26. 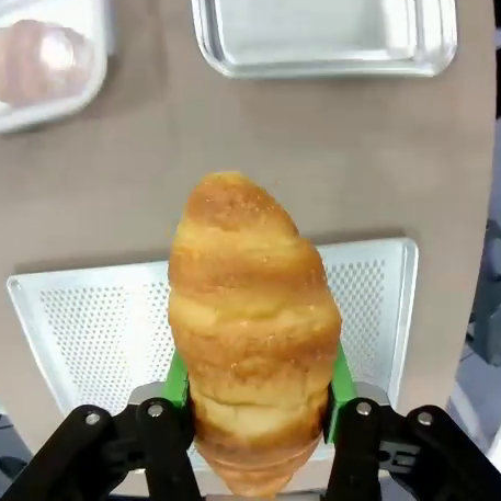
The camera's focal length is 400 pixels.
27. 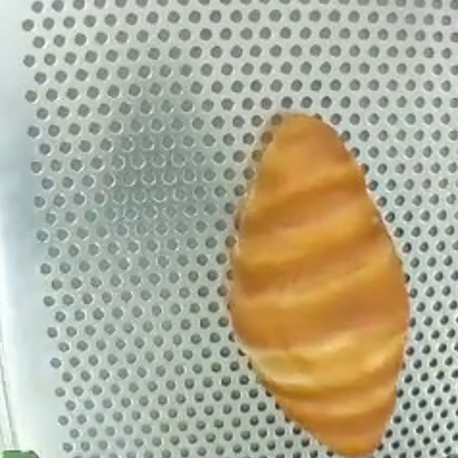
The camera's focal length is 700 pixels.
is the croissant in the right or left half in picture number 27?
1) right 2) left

1

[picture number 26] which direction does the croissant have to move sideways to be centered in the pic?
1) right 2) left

1

